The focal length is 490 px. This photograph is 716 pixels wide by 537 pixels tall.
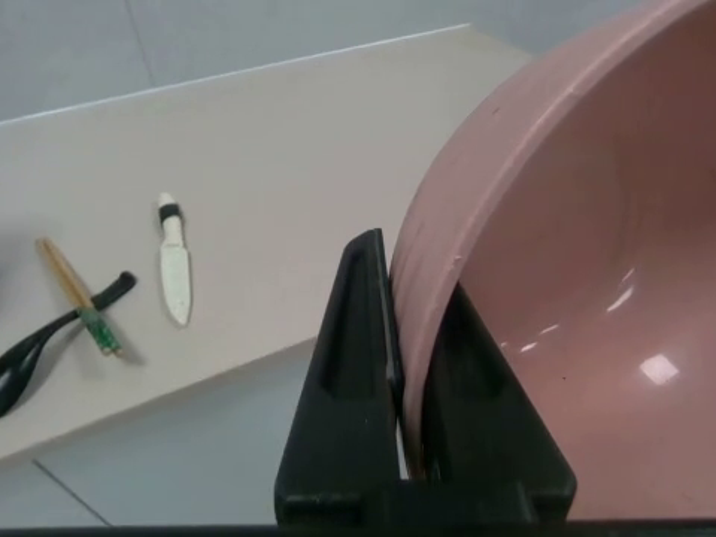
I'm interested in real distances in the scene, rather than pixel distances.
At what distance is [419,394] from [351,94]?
31.44 inches

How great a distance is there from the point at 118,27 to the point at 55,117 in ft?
0.548

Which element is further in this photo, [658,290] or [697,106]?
[658,290]

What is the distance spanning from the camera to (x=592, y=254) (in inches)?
6.05

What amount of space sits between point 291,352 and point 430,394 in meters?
0.371

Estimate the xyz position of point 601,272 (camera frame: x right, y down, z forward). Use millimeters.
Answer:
(78, 1, 156)

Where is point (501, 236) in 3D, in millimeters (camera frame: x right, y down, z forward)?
(41, -9, 141)

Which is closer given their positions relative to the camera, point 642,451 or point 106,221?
point 642,451

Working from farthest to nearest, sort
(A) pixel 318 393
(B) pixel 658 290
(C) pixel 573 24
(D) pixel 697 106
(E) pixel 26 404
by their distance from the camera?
(C) pixel 573 24
(E) pixel 26 404
(B) pixel 658 290
(D) pixel 697 106
(A) pixel 318 393

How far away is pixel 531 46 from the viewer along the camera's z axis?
1.111 meters

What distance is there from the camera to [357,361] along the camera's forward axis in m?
0.081

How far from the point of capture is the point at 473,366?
0.272 ft

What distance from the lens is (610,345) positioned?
159mm

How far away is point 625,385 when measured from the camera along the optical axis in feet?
0.516

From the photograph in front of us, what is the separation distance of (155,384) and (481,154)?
39.0 centimetres

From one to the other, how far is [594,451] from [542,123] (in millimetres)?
121

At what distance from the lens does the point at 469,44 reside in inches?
38.10

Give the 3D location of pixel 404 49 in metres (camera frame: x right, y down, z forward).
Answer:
(0.090, -0.418, 0.940)

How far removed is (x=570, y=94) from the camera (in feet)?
0.236

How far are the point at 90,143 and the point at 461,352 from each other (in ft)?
2.497

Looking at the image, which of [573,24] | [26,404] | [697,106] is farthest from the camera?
[573,24]

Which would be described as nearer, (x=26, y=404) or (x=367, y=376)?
(x=367, y=376)

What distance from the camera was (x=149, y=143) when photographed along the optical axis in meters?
0.702
